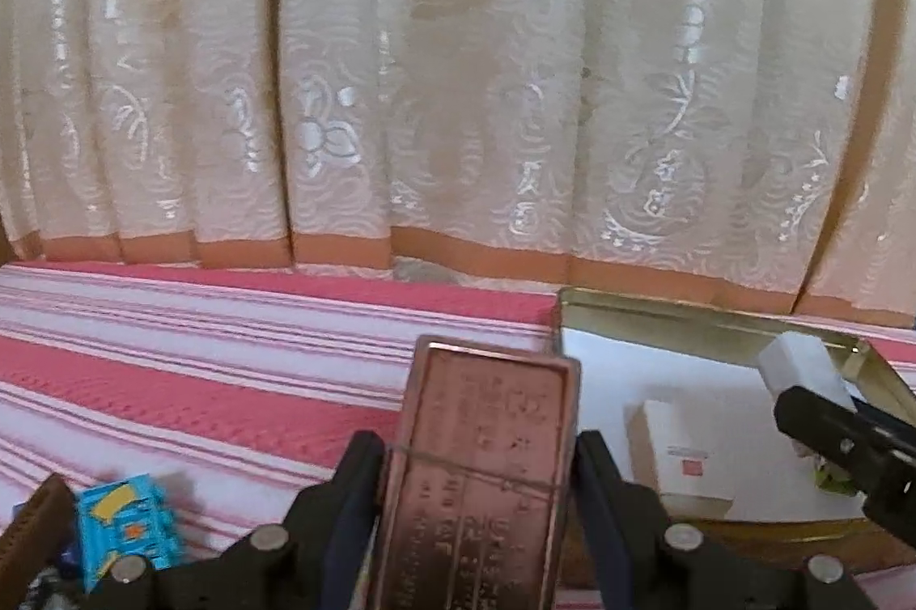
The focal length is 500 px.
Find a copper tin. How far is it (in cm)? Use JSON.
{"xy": [480, 493], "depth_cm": 10.4}
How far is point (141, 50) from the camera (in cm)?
30.5
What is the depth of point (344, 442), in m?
0.26
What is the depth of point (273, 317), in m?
0.36
